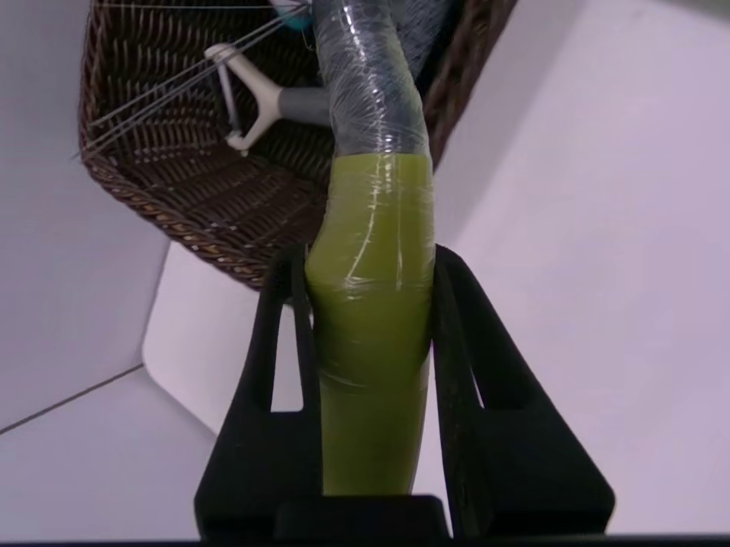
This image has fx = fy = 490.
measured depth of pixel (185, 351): 44 centimetres
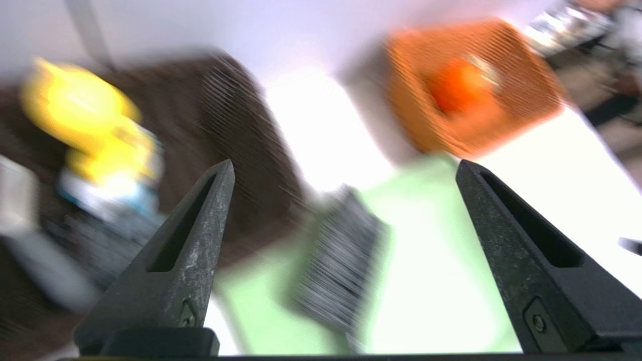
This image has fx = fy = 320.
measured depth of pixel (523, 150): 57 centimetres
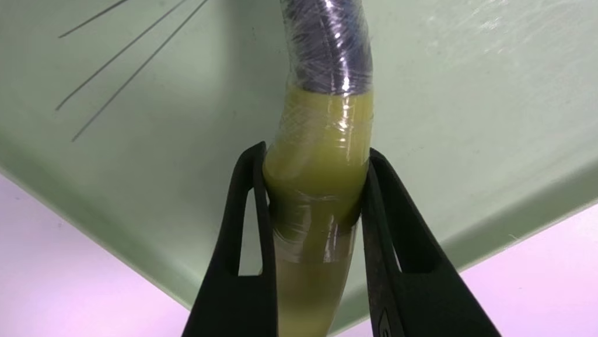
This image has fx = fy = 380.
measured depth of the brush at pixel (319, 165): 10 centimetres
